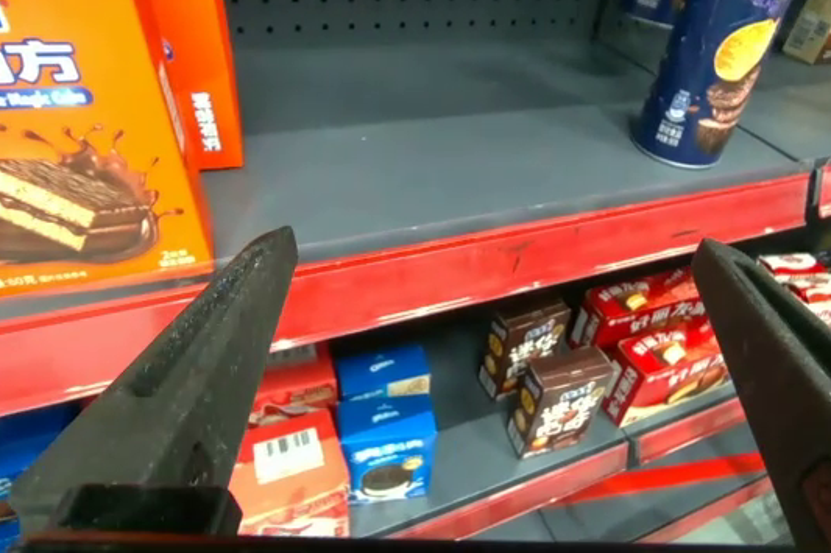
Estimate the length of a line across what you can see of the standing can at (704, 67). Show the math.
Actual span ~ 6.4 cm
Edges: (665, 51), (753, 88)
Span in the image = sqrt((753 - 665)**2 + (88 - 51)**2) = 95 px
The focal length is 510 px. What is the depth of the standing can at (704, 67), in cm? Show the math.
Depth = focal length * actual span / span in the image = 510 * 6.4 / 95 = 34.4 cm
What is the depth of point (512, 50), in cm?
52.4
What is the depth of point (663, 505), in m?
1.015
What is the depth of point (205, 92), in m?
0.278
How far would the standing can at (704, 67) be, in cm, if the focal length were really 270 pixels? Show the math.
Depth = focal length * actual span / span in the image = 270 * 6.4 / 95 = 18.2 cm
